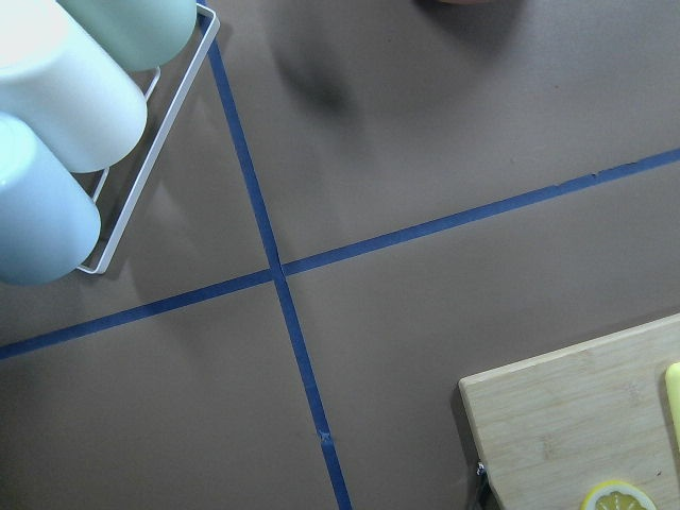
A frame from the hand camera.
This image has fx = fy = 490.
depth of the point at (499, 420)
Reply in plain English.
The point at (499, 420) appears at a camera distance of 14.7 in.
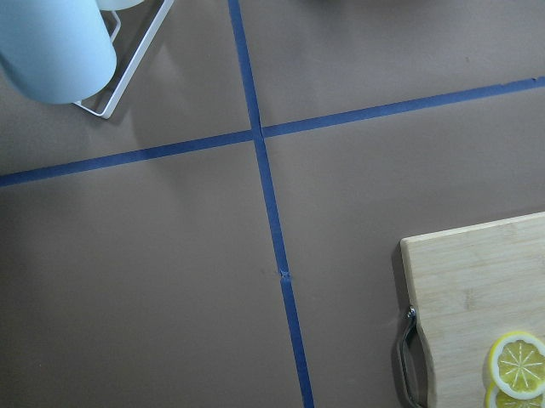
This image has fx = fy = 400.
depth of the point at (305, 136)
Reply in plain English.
The point at (305, 136) appears at a camera distance of 14.5 in.
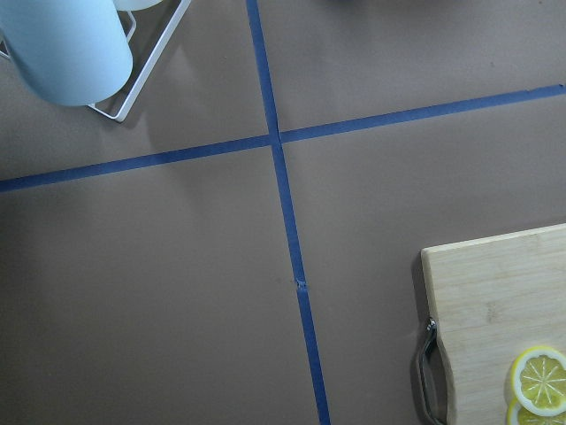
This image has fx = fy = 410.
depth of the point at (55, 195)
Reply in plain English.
The point at (55, 195) appears at a camera distance of 14.5 in.
